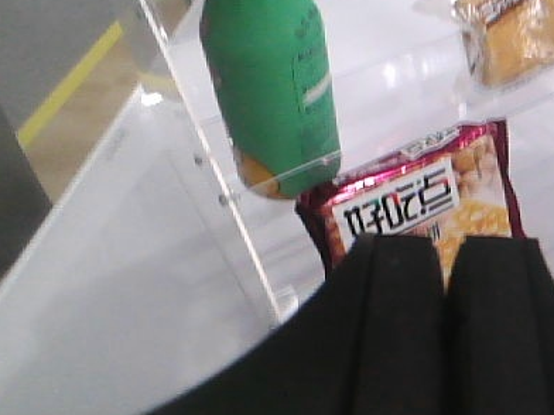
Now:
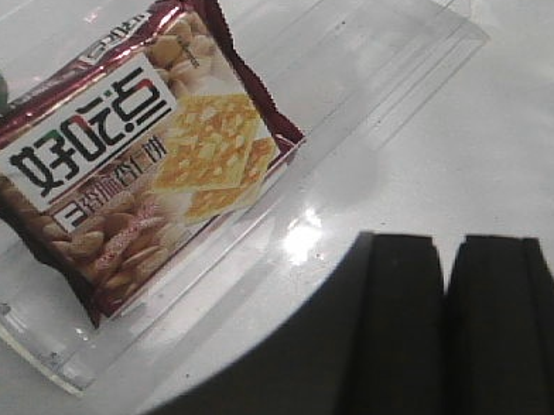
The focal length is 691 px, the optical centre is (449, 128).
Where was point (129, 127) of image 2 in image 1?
[423, 211]
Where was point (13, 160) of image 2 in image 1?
[345, 213]
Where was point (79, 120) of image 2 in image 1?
[395, 196]
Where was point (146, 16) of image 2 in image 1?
[455, 131]
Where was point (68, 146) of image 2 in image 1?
[381, 213]
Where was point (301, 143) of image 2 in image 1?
hidden
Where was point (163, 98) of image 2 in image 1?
[451, 195]
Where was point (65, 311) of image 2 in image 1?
hidden
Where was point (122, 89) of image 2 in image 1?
[428, 181]
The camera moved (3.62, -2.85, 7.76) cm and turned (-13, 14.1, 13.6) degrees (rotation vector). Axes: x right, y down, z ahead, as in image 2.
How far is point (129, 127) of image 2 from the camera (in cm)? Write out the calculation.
Match in image 1: (423, 211)
Lens distortion: small
With the camera's turn undone = (423, 211) rotated by (13, -14.1, -13.6) degrees = (251, 79)
Disparity in x = 251 - 129 = 122 px
Pixels from centre = 251 - 449 = -198 px
Depth = (focal length · move right - pixels from centre · move ahead) / disparity = (691 · 3.62 - (-198) · 7.76) / 122 = (2501.42 - (-1536.48)) / 122 = 4037.9 / 122 = 33.1 cm
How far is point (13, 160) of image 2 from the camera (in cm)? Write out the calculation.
Match in image 1: (345, 213)
Lens distortion: small
With the camera's turn undone = (345, 213) rotated by (13, -14.1, -13.6) degrees = (169, 101)
Disparity in x = 169 - 13 = 156 px
Pixels from centre = 169 - 449 = -280 px
Depth = (focal length · move right - pixels from centre · move ahead) / disparity = (691 · 3.62 - (-280) · 7.76) / 156 = (2501.42 - (-2172.8)) / 156 = 4674.22 / 156 = 30.0 cm
